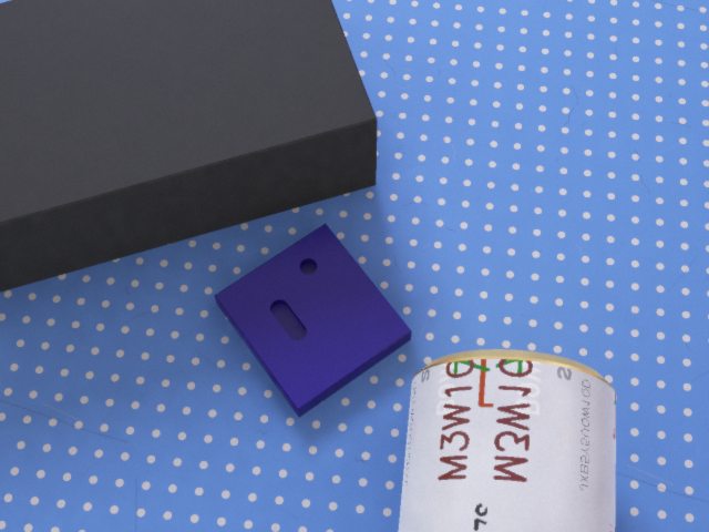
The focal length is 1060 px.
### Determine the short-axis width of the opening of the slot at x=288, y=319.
0.7 centimeters

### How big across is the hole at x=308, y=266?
0.7 centimeters

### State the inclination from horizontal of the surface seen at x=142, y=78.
0°

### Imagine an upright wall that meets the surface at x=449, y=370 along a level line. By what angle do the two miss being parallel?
49°

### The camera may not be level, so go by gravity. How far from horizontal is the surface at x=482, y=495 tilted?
20°

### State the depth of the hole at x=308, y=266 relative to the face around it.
0.5 centimeters

